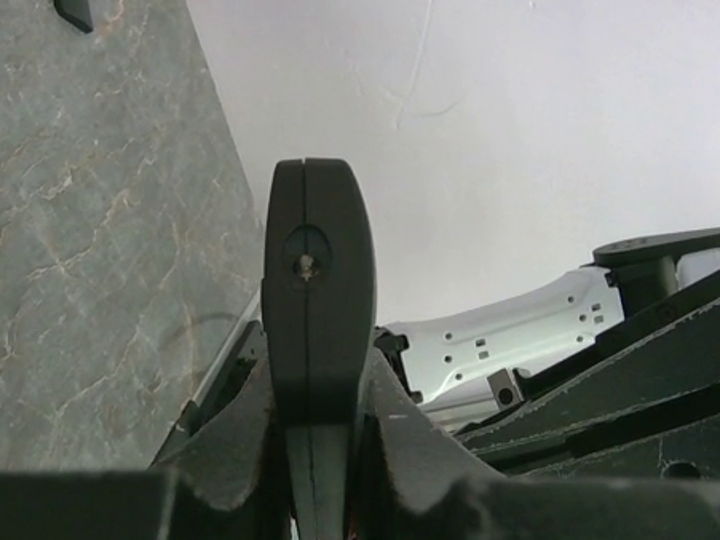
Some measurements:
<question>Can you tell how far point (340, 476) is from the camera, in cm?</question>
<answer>8.7 cm, roughly.</answer>
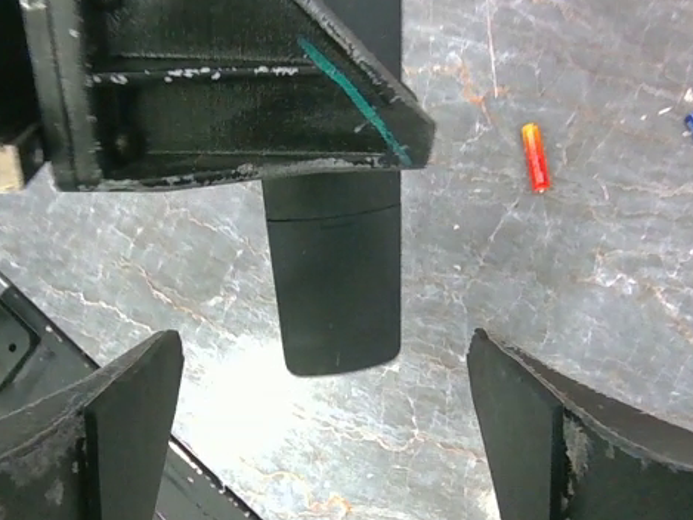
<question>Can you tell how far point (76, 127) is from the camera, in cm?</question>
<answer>11.2 cm, roughly.</answer>
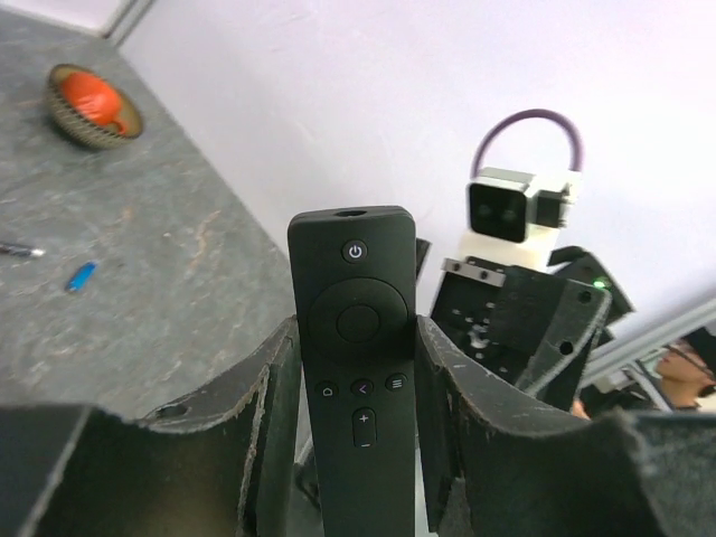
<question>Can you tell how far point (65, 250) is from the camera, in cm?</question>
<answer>44.6 cm, roughly.</answer>
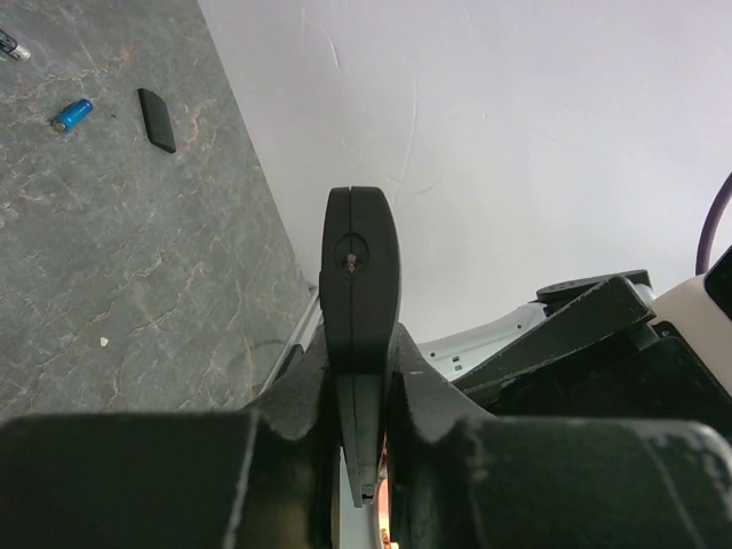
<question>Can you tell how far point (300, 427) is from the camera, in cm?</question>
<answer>6.8 cm, roughly.</answer>
